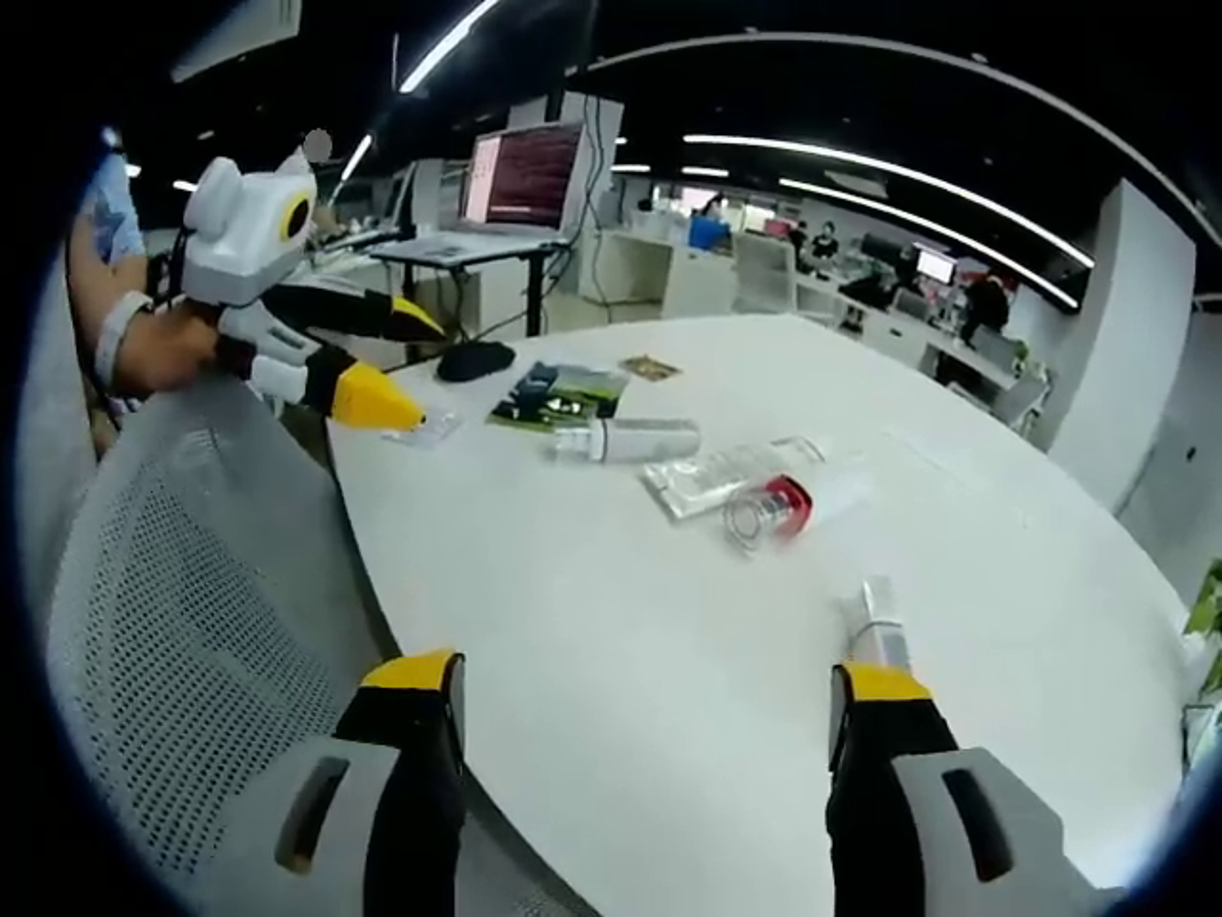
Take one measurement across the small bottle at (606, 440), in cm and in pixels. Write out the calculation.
True size ~ 12.3 cm
Endpoints: (554, 440), (699, 440)
Apparent size = 699 - 554 = 145 px
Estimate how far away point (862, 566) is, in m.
0.269
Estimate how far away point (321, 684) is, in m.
0.138
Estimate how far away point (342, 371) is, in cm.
14.7
